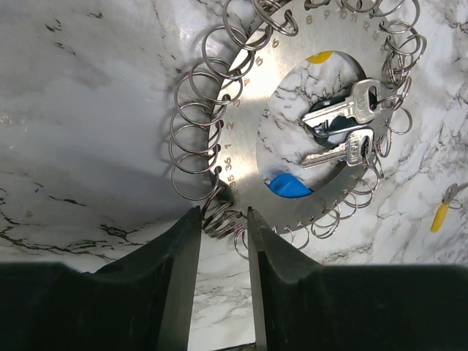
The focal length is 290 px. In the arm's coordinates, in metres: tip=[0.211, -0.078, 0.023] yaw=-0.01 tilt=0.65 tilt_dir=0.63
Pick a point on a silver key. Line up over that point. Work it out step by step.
Silver key: at (346, 151)
Going straight down, the gripper lands at: (216, 207)
Gap right in the image ≈ 0.093 m
Gap up in the image ≈ 0.013 m
Image right, in the arm's axes = (cos(yaw), sin(yaw)) = (cos(-0.01), sin(-0.01)) = (1.000, -0.010)
Image up, in the arm's axes = (-sin(yaw), cos(yaw)) = (0.010, 1.000)
Move = gap right × image right + gap up × image up = 0.093 × (1.000, -0.010) + 0.013 × (0.010, 1.000) = (0.093, 0.012) m
Goal = tip + move = (0.211, -0.078) + (0.093, 0.012) = (0.304, -0.066) m
Distance to move = √(0.093² + 0.012²) = 0.094 m
Lined up already (within 0.02 m)? 0.094 ≥ 0.02, so no
